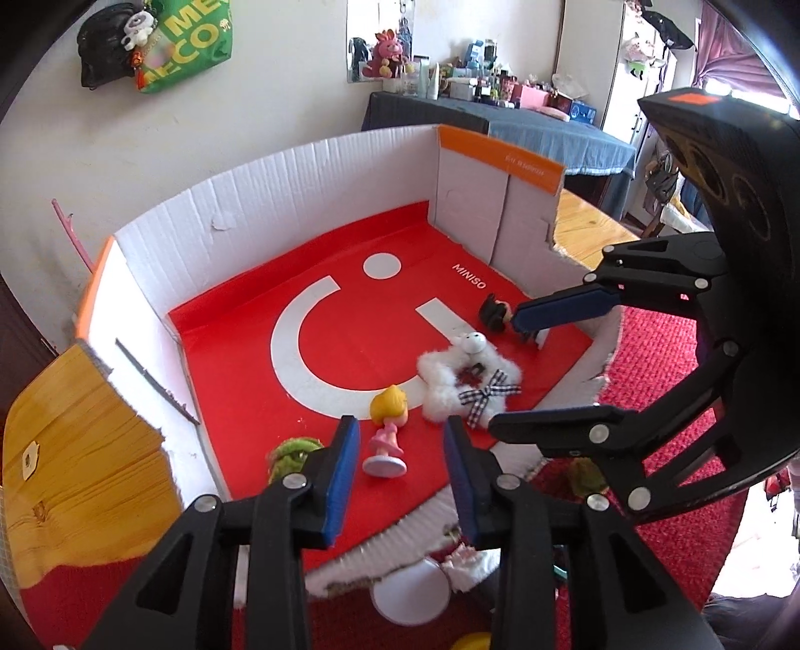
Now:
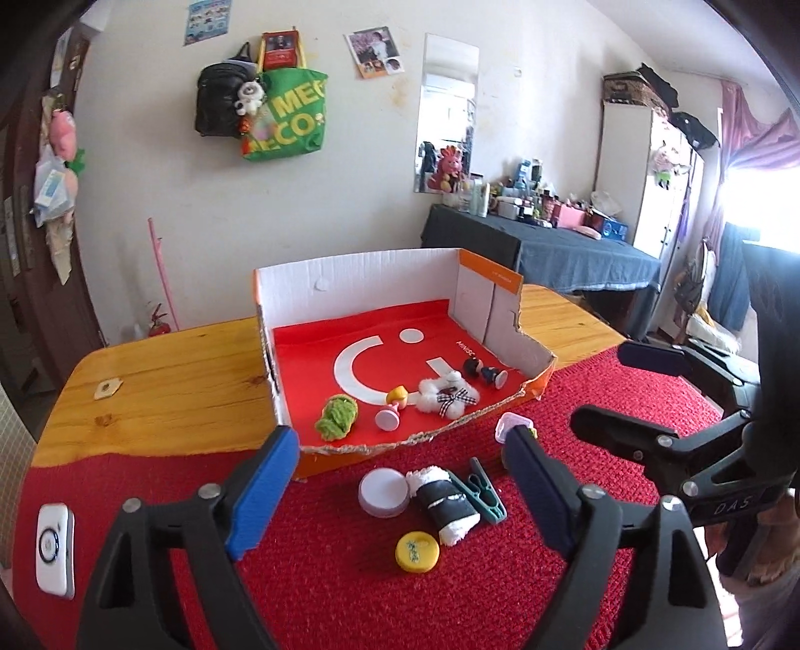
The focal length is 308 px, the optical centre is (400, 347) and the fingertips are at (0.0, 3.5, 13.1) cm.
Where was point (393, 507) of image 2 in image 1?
[430, 618]
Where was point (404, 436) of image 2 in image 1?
[418, 486]
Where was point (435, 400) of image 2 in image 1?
[456, 402]
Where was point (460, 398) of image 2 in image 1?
[497, 390]
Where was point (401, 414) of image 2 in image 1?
[402, 439]
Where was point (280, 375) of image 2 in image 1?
[194, 388]
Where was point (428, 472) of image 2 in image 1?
[479, 561]
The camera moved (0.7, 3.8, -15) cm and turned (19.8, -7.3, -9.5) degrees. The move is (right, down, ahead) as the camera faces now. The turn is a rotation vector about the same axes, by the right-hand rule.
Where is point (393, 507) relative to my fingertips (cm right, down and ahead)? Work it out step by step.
Match in image 1: (430, 618)
Lens distortion: too large to triangulate
Depth ≈ 20.2 cm
Right of the camera ≈ -0.5 cm
Down from the camera ≈ 11.7 cm
Offset = (right, down, depth) − fingertips = (-0.5, 11.7, 20.2) − (0.0, 3.5, 13.1) = (-0.5, 8.2, 7.1) cm
Would closing now pinch that exact spot? no
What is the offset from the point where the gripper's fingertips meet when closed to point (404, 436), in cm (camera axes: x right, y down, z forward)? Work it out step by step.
Match in image 1: (418, 486)
Lens distortion: small
Without the rotation = (418, 486) rotated by (-19.8, 7.3, 9.5) degrees = (428, 654)
Disparity in y = 654 − 436 = 218 px
Pixels from centre = 654 − 347 = 307 px
Depth = (focal length × move down − pixels from centre × move ahead) / disparity = (308 × 3.8 − 307 × (-15)) / 218 = (1170.4 − (-4605)) / 218 = 5775.4 / 218 = 26.5 cm
Right of the camera ≈ 0.4 cm
Down from the camera ≈ 7.9 cm
Offset = (right, down, depth) − fingertips = (0.4, 7.9, 26.5) − (0.0, 3.5, 13.1) = (0.4, 4.4, 13.4) cm
Would closing now pinch that exact spot? no
